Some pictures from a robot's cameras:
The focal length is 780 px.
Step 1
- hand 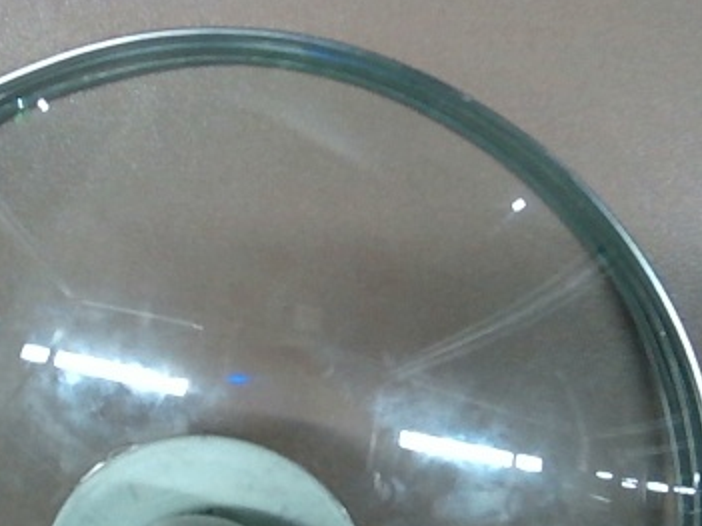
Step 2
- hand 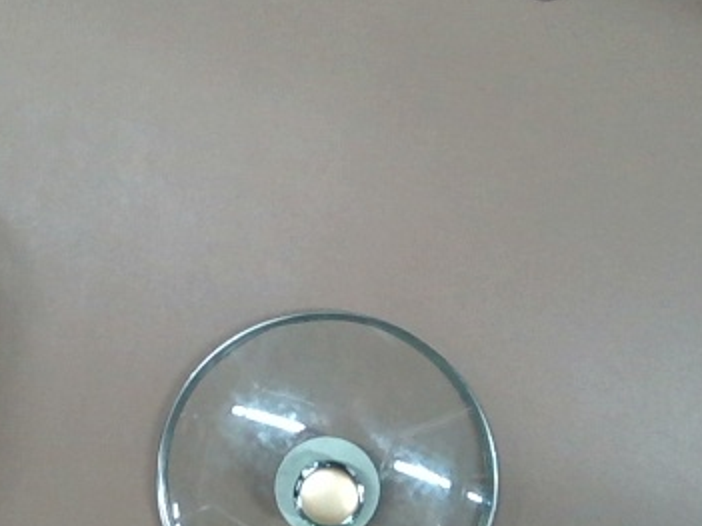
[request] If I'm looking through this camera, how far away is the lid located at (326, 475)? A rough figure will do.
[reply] 49 centimeters.
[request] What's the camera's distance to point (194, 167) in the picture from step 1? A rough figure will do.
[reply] 19 centimeters.
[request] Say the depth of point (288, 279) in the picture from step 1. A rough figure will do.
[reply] 19 centimeters.
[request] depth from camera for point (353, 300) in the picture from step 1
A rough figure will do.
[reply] 19 centimeters.
